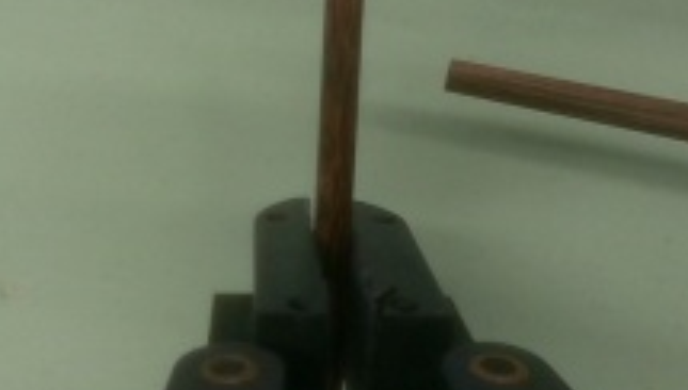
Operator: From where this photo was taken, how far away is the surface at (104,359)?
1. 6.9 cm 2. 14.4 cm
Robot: 2
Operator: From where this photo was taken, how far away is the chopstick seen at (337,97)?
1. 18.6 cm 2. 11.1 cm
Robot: 2
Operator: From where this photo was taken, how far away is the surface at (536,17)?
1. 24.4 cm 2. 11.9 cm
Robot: 2
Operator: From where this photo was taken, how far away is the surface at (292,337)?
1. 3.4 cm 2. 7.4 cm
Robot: 2
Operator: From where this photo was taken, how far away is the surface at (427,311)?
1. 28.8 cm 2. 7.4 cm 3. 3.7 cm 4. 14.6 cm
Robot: 2
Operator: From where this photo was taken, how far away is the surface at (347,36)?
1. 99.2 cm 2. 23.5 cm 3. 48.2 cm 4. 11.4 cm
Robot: 4
